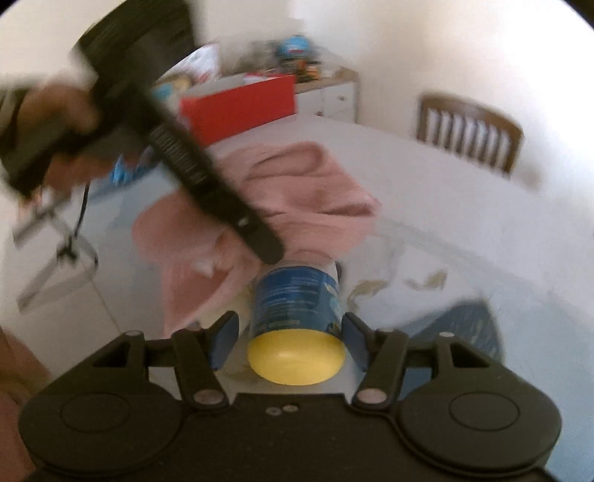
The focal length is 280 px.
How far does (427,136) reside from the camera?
3.261ft

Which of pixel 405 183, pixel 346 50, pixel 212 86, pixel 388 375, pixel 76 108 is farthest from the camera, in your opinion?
pixel 346 50

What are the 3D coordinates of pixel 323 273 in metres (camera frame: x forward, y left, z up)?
(0.162, -0.018, -0.011)

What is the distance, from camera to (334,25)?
93.3 centimetres

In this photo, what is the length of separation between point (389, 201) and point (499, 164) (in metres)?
0.93

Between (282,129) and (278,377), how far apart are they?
55.9 cm

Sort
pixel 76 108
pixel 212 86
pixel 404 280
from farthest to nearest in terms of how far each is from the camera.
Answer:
pixel 212 86 > pixel 404 280 > pixel 76 108

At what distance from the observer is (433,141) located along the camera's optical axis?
39.02 inches

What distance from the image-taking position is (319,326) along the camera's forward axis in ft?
0.42

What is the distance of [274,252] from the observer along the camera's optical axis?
0.17m

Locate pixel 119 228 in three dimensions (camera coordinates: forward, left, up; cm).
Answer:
(34.0, 24.8, 3.8)

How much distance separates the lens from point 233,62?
0.83 metres

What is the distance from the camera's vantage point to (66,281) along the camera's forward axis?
270 millimetres

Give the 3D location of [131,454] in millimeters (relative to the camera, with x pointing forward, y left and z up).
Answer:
(34, 29, -36)

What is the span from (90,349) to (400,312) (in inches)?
11.60

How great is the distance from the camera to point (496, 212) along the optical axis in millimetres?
326

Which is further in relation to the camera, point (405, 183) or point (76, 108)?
point (405, 183)

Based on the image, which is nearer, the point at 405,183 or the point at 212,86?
the point at 405,183

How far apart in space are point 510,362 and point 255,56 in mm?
1200

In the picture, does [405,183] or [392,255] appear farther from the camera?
[405,183]

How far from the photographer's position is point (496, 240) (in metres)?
0.28

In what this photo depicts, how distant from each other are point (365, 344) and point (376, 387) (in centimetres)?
4.0

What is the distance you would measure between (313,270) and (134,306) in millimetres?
194
